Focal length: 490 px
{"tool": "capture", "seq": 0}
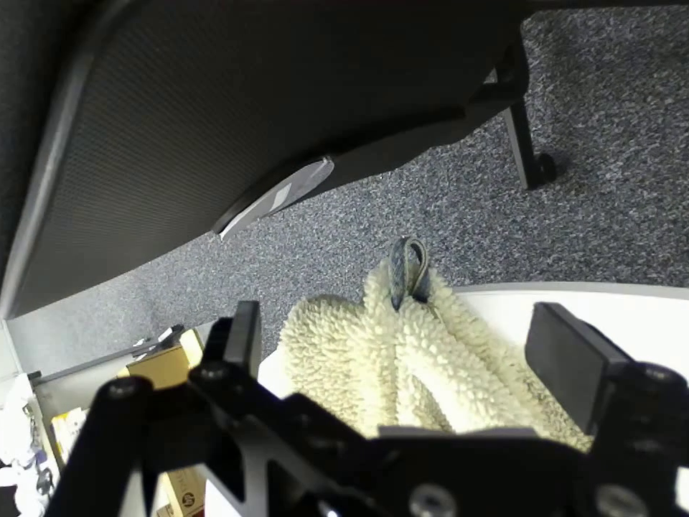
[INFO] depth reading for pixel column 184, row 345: 2.035 m
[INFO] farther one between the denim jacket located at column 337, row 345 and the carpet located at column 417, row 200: the carpet
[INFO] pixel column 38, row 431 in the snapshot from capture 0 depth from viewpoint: 1.862 m
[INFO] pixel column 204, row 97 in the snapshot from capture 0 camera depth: 0.218 m
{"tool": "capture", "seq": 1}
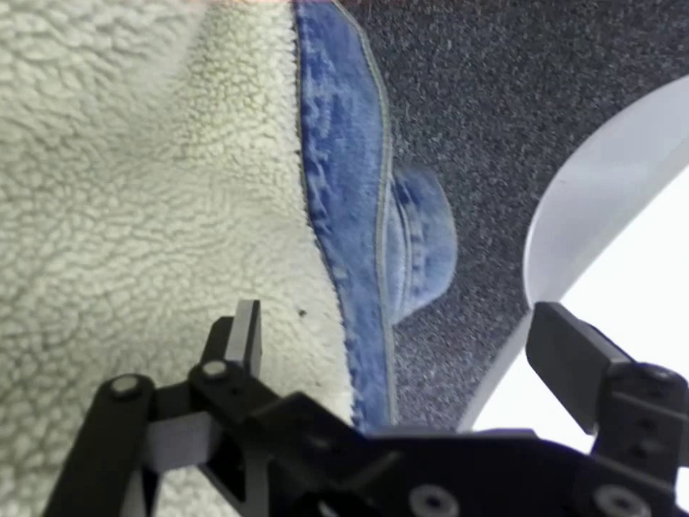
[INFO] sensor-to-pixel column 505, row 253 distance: 1.069 m
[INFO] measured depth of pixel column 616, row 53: 0.901 m
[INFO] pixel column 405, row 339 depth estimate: 1.178 m
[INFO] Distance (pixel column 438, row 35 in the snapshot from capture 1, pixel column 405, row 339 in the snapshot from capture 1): 0.652 m
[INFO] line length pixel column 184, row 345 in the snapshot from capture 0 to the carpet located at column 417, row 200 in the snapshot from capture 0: 1.276 m
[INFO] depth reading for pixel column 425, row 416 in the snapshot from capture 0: 0.292 m
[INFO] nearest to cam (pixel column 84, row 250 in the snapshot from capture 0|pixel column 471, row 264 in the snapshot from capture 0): pixel column 84, row 250 in the snapshot from capture 0
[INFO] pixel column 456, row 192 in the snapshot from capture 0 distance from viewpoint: 1.163 m
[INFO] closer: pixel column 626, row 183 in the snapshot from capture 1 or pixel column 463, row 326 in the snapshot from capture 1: pixel column 626, row 183 in the snapshot from capture 1
